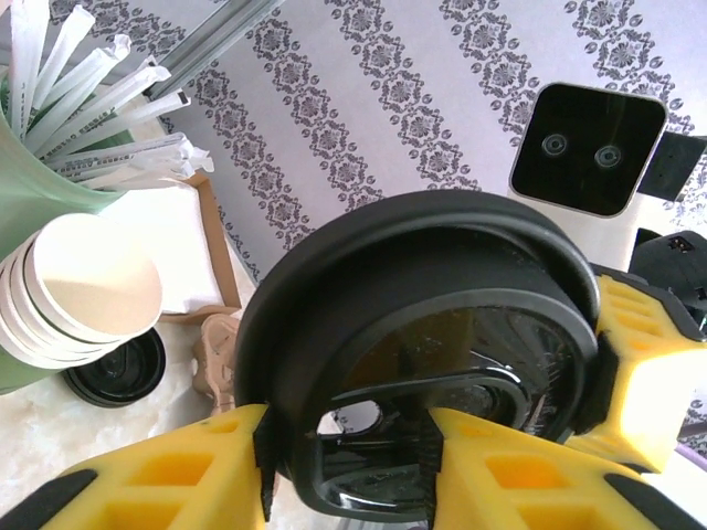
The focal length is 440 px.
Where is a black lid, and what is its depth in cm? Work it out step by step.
Location: (126, 374)
Edges: (79, 396), (165, 354)
Size in pixels = sqrt((165 - 79)^2 + (396 - 354)^2) = 96 px
True size: about 8.4 cm
Depth = focal length * true size / size in pixels = 440 * 8.4 / 96 = 38.5 cm
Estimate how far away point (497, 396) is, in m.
0.10
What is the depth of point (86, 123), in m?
0.34
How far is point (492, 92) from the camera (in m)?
0.61
